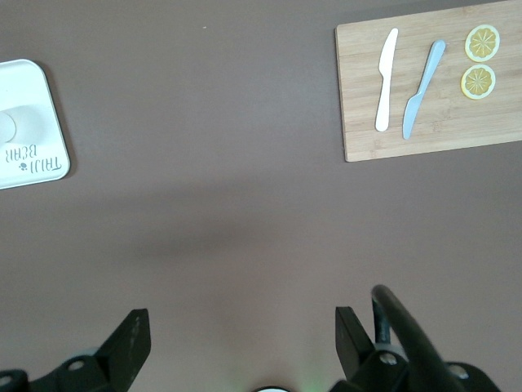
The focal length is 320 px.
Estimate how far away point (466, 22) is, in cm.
54.6
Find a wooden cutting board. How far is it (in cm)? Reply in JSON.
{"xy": [425, 138], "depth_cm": 58.2}
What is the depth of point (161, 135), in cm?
59.5
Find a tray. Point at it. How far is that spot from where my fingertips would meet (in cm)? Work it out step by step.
Where the fingertips would meet: pixel (242, 312), depth ≈ 16.4 cm
Tray: pixel (33, 159), depth ≈ 60.3 cm
Ahead = object depth − fingertip depth = 60.3 − 16.4 = 43.9 cm
Right of the fingertips ≈ -43.3 cm
Down from the fingertips ≈ -13.2 cm
Distance = √(ahead² + right² + down²) = √(43.9² + (-43.3)² + (-13.2)²) = 63.1 cm
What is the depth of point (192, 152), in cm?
60.0
